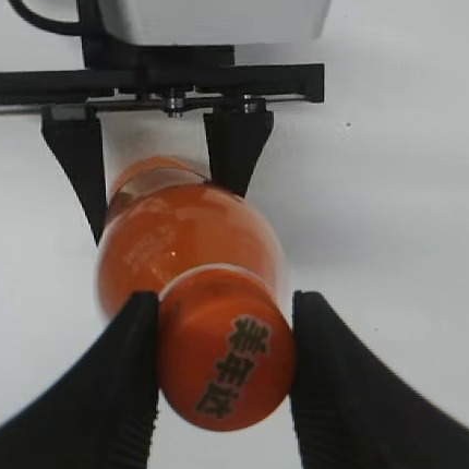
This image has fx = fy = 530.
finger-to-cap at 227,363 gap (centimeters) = 1.6
